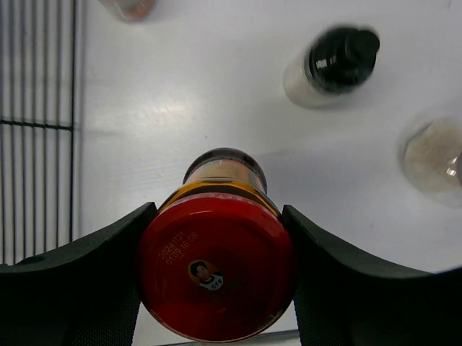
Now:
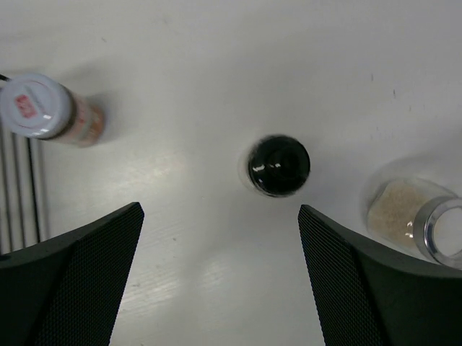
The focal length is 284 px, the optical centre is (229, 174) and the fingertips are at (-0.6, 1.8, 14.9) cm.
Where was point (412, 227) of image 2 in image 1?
[455, 164]
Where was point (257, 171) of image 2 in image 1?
[318, 64]
